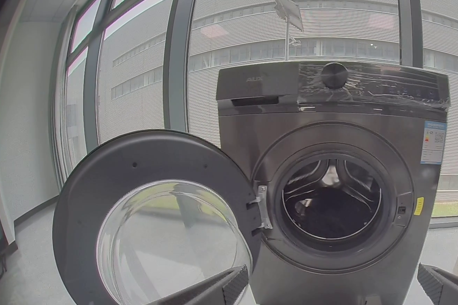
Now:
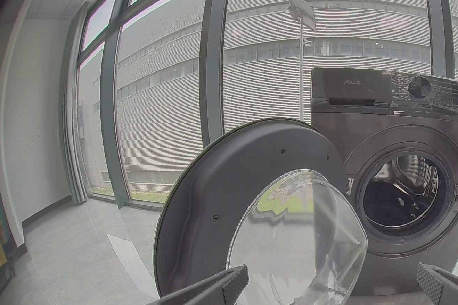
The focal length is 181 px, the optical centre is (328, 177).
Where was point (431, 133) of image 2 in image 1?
[355, 131]
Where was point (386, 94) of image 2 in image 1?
[292, 89]
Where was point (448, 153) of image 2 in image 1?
[382, 155]
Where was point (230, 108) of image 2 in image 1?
[193, 111]
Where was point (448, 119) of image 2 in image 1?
[378, 112]
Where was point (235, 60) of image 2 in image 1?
[198, 63]
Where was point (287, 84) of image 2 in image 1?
hidden
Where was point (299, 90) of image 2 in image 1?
hidden
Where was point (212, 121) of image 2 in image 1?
[175, 125]
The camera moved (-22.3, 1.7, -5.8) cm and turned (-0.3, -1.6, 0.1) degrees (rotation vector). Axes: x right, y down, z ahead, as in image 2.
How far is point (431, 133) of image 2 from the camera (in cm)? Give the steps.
Same point in image 1: (355, 131)
Lens distortion: too large to triangulate
Depth ~ 47.4 cm
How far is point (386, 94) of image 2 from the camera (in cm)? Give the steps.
Same point in image 1: (292, 89)
Lens distortion: too large to triangulate
Depth ~ 43.9 cm
